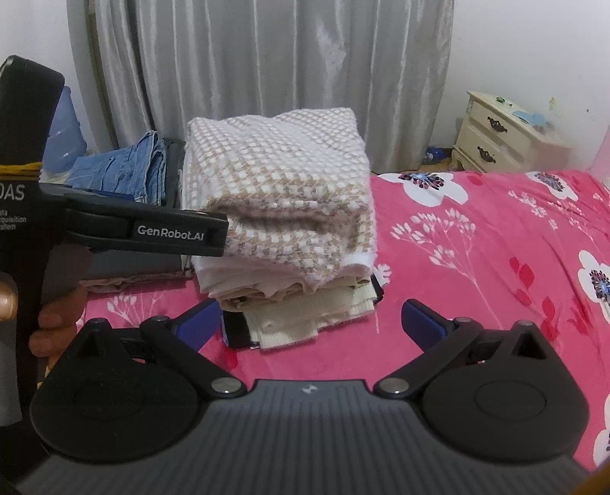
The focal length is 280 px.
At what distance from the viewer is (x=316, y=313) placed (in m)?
0.319

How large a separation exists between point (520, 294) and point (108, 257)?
628mm

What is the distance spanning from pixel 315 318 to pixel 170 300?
0.633 ft

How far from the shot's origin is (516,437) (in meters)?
0.036

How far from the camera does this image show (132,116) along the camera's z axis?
0.884 m

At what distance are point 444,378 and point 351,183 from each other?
0.210 m

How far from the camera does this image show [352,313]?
339 mm

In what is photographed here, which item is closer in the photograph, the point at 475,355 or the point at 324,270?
the point at 475,355

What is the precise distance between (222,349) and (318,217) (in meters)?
0.196

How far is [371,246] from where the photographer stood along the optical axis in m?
0.284

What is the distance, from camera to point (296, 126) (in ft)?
1.078

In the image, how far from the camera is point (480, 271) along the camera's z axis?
40.5 cm

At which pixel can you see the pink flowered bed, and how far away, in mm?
(496, 244), 446 mm

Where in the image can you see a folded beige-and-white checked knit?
[282, 187]

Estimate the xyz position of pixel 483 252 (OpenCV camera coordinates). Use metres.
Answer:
(0.303, -0.001, 0.433)

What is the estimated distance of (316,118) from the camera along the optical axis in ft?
1.144

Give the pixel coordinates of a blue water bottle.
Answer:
(63, 133)

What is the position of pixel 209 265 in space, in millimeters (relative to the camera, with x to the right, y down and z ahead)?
(-90, 11, 242)

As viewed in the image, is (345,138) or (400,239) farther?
(400,239)

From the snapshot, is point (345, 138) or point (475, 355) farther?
point (345, 138)
